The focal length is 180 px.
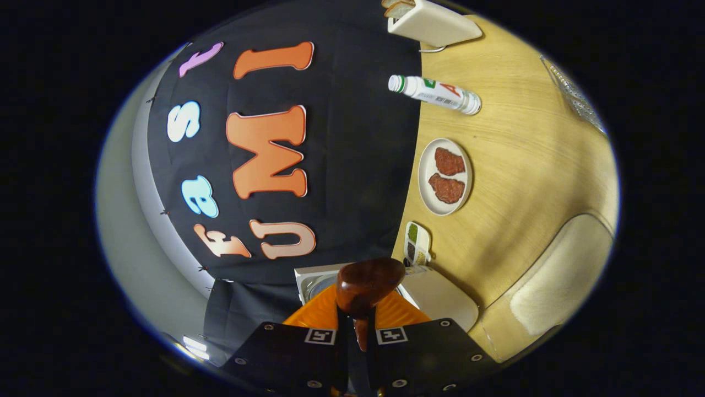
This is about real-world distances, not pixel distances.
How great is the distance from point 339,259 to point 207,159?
800mm

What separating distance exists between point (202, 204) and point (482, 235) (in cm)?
100.8

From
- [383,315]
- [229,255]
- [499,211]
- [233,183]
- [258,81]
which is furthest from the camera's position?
[229,255]

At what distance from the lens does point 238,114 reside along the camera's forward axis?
1.474 feet

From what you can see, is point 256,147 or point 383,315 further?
point 256,147

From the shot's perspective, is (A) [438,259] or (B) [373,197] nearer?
(A) [438,259]

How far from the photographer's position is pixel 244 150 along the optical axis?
522mm

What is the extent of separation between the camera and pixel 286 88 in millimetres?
437

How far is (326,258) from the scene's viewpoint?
82.0 centimetres

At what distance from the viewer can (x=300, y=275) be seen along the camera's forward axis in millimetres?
365

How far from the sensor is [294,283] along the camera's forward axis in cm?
88.2

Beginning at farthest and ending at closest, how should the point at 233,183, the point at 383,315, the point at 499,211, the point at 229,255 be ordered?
the point at 229,255, the point at 233,183, the point at 499,211, the point at 383,315

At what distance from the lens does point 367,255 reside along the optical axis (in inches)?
33.47

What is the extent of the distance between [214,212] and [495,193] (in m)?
0.970

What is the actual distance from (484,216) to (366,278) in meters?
0.346

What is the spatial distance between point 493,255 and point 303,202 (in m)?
0.636

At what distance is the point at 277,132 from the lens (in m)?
0.516

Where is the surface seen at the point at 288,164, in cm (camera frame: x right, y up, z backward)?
(-22.8, 15.4, -57.8)

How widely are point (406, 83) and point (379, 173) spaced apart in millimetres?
441

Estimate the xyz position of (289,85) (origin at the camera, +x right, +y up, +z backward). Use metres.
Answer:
(-0.211, 0.438, -0.434)

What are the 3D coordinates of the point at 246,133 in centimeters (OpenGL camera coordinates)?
(-37.5, 27.6, -49.1)

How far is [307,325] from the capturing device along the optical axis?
7.1 cm

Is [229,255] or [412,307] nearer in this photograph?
[412,307]
